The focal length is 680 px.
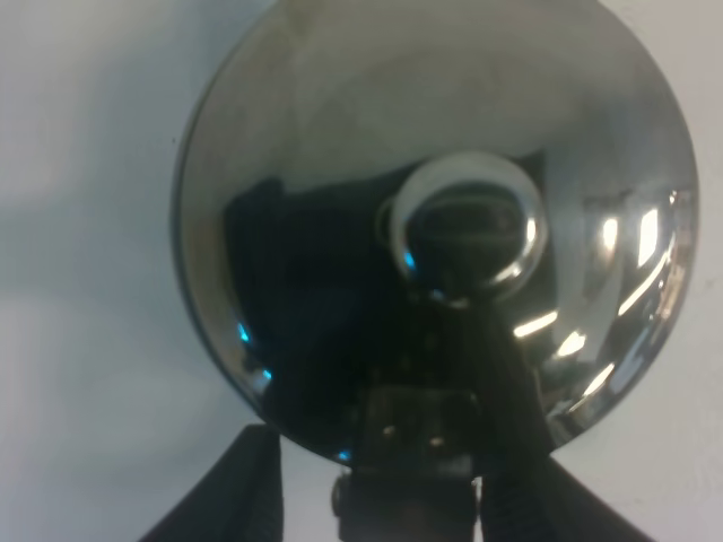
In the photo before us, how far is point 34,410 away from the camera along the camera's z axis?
19.6 centimetres

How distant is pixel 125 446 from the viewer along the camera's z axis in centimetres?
19.6

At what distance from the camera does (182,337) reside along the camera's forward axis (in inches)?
7.57

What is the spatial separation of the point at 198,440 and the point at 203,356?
0.080 feet

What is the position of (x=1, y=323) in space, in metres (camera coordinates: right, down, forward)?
(-0.102, 0.013, 0.194)

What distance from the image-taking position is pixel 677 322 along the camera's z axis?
0.188m

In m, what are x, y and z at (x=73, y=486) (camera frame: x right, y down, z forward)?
(-0.084, 0.060, 0.198)

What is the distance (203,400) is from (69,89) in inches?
3.63

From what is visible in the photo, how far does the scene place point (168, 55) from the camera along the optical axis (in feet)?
0.607

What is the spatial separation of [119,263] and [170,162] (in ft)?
0.104

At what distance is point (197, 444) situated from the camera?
19.5 cm

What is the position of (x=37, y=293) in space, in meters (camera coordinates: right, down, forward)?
(-0.092, 0.005, 0.193)

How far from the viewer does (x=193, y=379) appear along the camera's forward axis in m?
0.193

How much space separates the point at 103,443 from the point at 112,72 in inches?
4.05

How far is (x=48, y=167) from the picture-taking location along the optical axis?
18.9 cm

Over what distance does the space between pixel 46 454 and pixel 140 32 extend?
0.121m

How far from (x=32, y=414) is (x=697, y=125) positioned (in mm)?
199

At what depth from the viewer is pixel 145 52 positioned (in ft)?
0.608
